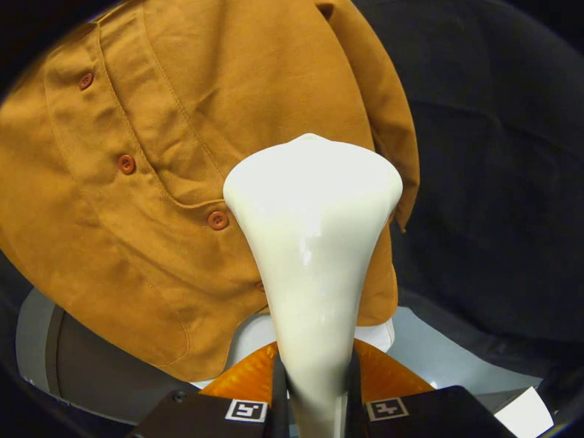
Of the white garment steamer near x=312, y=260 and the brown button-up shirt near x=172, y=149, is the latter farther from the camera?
Yes.
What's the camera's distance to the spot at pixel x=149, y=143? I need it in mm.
128 millimeters.
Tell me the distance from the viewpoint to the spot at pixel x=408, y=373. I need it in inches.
3.1 inches.
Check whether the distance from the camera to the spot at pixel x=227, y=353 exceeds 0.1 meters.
Yes.
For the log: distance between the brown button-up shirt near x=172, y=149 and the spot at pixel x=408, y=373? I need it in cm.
19.0 centimeters.
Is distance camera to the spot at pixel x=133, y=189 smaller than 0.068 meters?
No.
